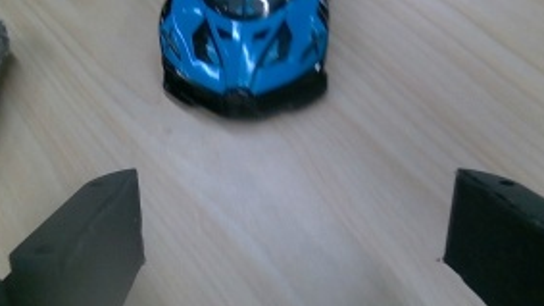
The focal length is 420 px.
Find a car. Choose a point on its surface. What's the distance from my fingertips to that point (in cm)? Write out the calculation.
Where the fingertips would meet: at (290, 191), depth ≈ 11.2 cm
Car: at (245, 10), depth ≈ 16.3 cm
Forward = object depth − fingertip depth = 16.3 − 11.2 = 5.1 cm
Right of the fingertips ≈ -1.3 cm
Down from the fingertips ≈ -6.8 cm
Distance = √(forward² + right² + down²) = √(5.1² + (-1.3)² + (-6.8)²) = 8.6 cm
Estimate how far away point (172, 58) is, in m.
0.158
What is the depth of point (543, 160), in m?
0.152
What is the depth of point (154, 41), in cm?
18.9
